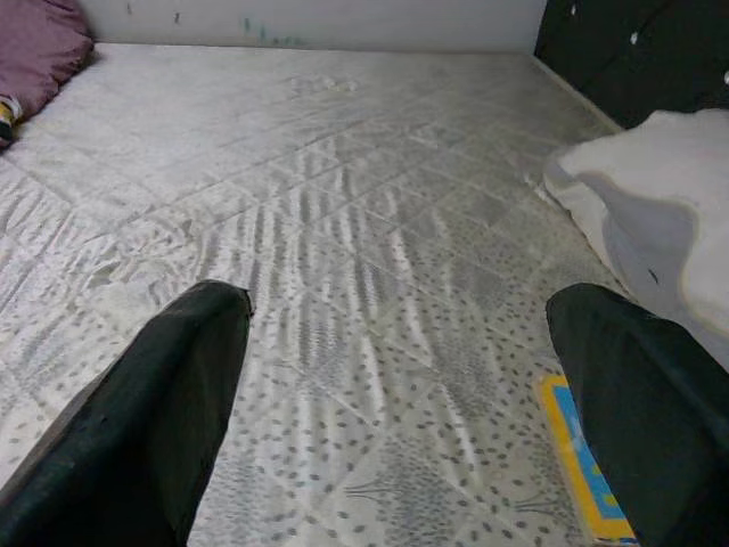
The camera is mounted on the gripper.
measured depth of the point at (x=540, y=267): 670 mm
distance from camera to the point at (x=440, y=496): 414 mm
direct distance the point at (x=283, y=180)–the point at (x=457, y=521): 586 mm
the point at (x=300, y=90) camera range: 1107 mm
the point at (x=457, y=521) observed depth: 400 mm
the point at (x=261, y=413) depth value: 464 mm
camera range to the point at (x=283, y=180): 797 mm
